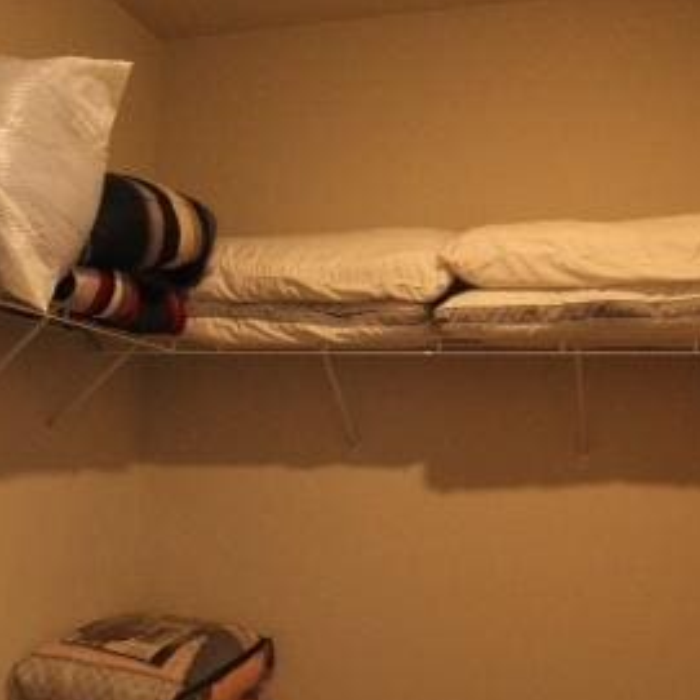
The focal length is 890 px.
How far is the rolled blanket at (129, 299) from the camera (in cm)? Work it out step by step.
Edge pixels: (56, 289), (187, 318)
Physical size ≈ 29.0 cm
Size in the image = √((187 − 56)² + (318 − 289)²) = 134 px
Distance from the camera = focal length × physical size / size in the image = 890 × 29.0 / 134 = 192.6 cm
